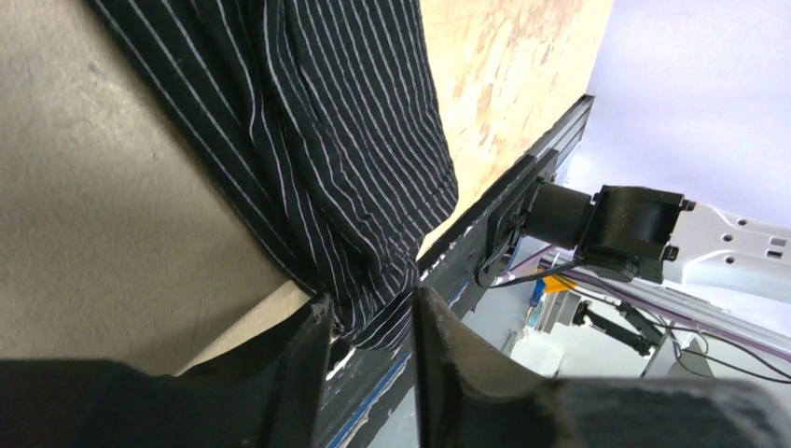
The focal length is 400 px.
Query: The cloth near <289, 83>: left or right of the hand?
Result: Left.
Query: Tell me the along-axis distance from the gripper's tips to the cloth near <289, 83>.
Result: About 2.0 centimetres.
